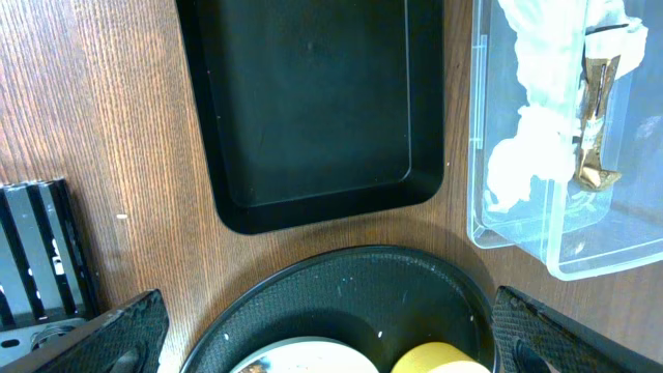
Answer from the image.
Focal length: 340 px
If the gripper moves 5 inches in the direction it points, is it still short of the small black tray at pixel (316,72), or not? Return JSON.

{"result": true}

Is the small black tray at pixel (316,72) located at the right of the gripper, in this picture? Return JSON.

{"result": false}

